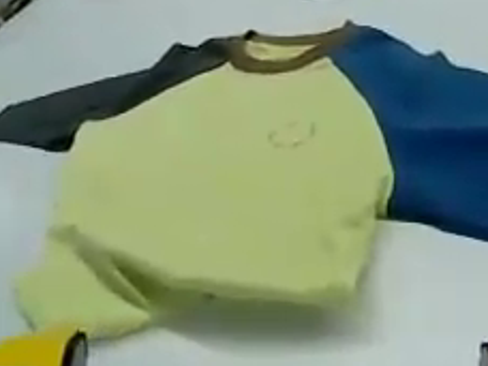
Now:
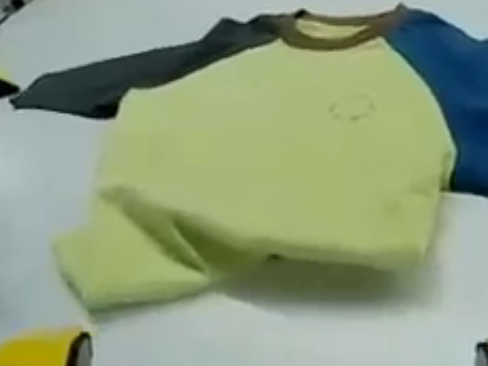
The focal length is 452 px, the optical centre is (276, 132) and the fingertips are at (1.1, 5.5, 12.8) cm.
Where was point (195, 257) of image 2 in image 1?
[138, 296]
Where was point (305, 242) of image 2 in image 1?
[236, 281]
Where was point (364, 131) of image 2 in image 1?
[303, 159]
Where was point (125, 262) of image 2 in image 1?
[78, 300]
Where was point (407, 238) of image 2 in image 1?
[335, 275]
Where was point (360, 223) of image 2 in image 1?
[293, 259]
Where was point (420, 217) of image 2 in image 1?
[351, 251]
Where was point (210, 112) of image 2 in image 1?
[158, 143]
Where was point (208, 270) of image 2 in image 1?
[151, 308]
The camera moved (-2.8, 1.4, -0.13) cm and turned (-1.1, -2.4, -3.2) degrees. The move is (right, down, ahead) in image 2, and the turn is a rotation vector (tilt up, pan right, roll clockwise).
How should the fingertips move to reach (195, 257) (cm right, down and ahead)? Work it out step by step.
Match in image 1: (138, 296)
Lens distortion: too large to triangulate
Depth: about 23.7 cm
Right of the camera: about -4.4 cm
Down from the camera: about 6.8 cm
From the fingertips = (right, down, depth) - fingertips = (-4.4, 6.8, 23.7) - (1.1, 5.5, 12.8) = (-5.5, 1.3, 10.9) cm
Would closing now pinch that exact spot? no
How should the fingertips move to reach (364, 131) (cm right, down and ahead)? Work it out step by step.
Match in image 1: (303, 159)
Lens distortion: small
Without the rotation = (303, 159) rotated by (1.1, 2.4, 3.2) degrees = (321, 152)
Shift in x = 321 - 364 = -43 px
Pixels from centre = 321 - 276 = 45 px
Depth = (focal length * move right - pixels from centre * move ahead) / shift = (452 * (-2.8) - 45 * (-0.13)) / (-43) = (-1265.6 - (-5.85)) / (-43) = -1259.75 / (-43) = 29.3 cm
Right of the camera = (x - centre x) * depth / focal length = (364 - 276) * 29.3 / 452 = 5.7 cm
Down from the camera = (y - centre y) * depth / focal length = (131 - 132) * 29.3 / 452 = -0.1 cm
From the fingertips = (right, down, depth) - fingertips = (5.7, -0.1, 29.3) - (1.1, 5.5, 12.8) = (4.6, -5.6, 16.5) cm
Would closing now pinch that exact spot? no
